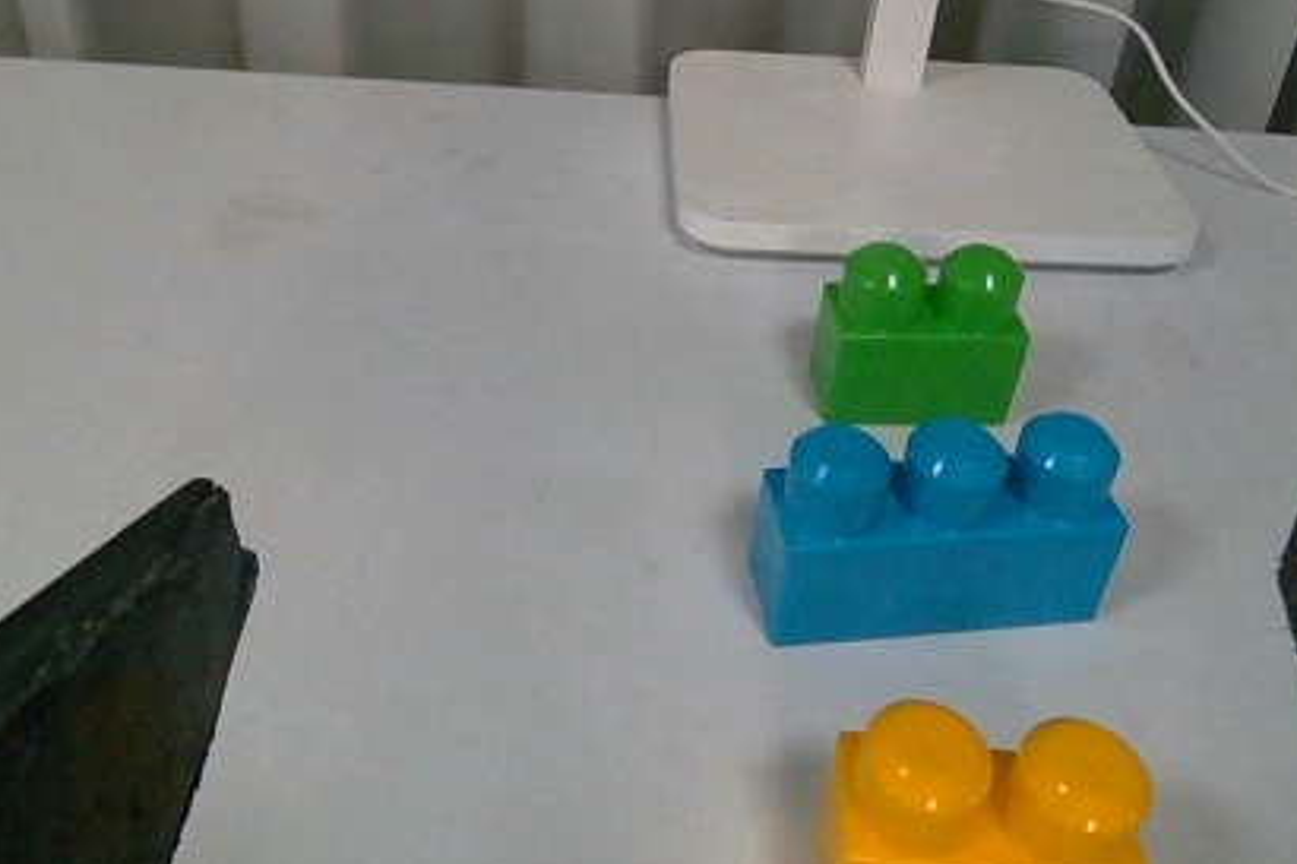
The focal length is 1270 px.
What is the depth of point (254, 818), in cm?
30.2
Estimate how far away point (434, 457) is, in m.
0.416
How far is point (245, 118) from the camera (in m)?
0.625
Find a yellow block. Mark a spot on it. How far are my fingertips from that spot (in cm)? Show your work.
Where the fingertips would meet: pixel (742, 560), depth: about 10.2 cm
Yellow block: pixel (988, 849), depth: about 25.7 cm
Forward = object depth - fingertip depth = 25.7 - 10.2 = 15.5 cm
Right of the fingertips: about 6.4 cm
Down from the fingertips: about 9.2 cm
Distance = sqrt(forward^2 + right^2 + down^2) = sqrt(15.5^2 + 6.4^2 + 9.2^2) = 19.1 cm
